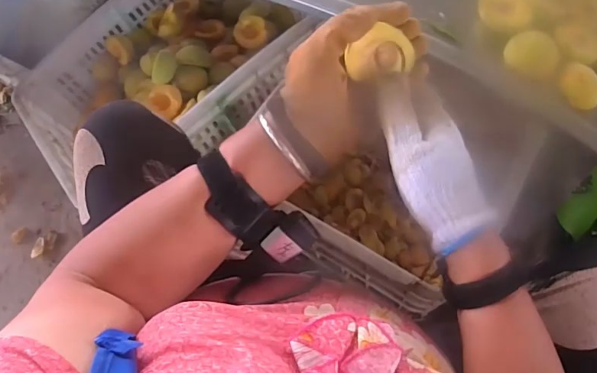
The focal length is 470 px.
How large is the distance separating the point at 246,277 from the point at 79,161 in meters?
0.246

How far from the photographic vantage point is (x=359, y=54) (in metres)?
0.371

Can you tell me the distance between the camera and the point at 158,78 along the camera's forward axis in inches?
28.52

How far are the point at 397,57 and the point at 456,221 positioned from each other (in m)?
0.146

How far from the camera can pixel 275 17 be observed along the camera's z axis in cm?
83.8

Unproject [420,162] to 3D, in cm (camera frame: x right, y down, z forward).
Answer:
(8.9, -1.9, 33.5)

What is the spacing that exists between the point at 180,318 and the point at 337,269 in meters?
0.566

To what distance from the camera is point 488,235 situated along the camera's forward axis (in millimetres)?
336

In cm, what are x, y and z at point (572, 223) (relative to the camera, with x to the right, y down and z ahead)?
(46.9, 4.4, 70.1)

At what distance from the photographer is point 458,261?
33.4 centimetres

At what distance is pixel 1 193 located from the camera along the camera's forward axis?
3.168 feet

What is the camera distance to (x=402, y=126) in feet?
1.142

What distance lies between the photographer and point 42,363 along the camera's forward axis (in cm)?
18.7

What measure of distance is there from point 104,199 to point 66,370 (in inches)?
11.75

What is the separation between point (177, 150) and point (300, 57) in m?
0.227

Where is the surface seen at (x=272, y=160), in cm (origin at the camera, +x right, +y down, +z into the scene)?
(-1.9, -2.0, 35.4)

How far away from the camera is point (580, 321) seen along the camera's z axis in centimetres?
34.1
